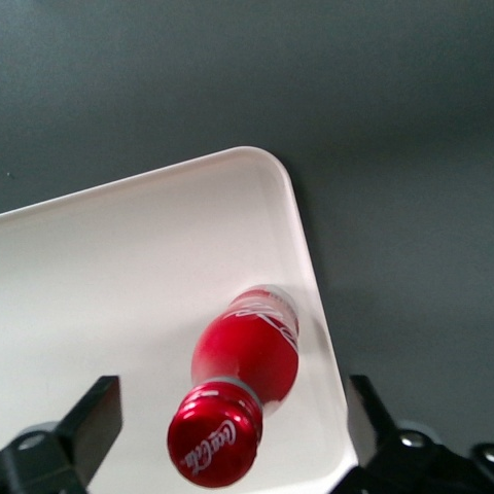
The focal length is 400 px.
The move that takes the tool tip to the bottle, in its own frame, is 0.6 centimetres to the right, 1.0 centimetres up and 0.5 centimetres back.
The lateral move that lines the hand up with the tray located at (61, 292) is 14.4 centimetres to the left.
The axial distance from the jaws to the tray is 15.8 centimetres.
